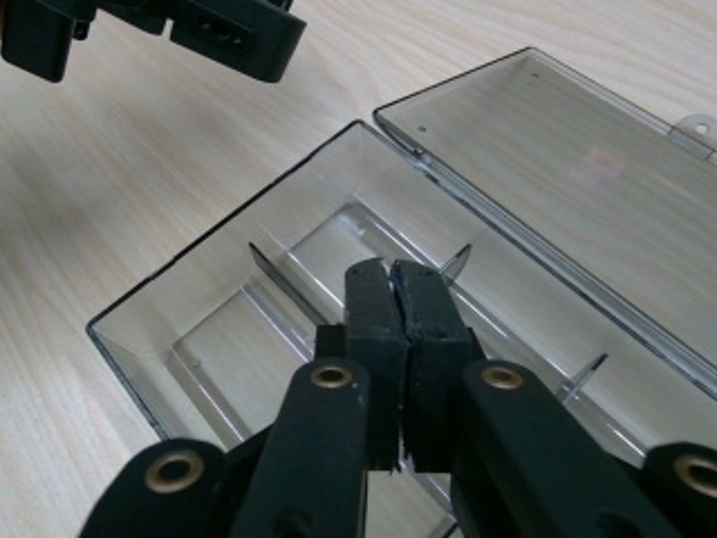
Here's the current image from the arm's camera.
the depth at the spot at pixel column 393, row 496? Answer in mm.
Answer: Its depth is about 167 mm.
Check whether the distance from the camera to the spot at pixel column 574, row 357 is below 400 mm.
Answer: Yes.
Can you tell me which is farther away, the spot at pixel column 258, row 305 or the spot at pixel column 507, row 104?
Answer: The spot at pixel column 507, row 104, it's more distant.
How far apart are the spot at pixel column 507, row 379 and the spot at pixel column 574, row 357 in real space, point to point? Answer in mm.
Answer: 129 mm
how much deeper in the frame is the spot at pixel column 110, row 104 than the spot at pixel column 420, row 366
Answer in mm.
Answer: I'd say 185 mm.
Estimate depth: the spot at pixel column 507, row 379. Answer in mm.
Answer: Approximately 72 mm.
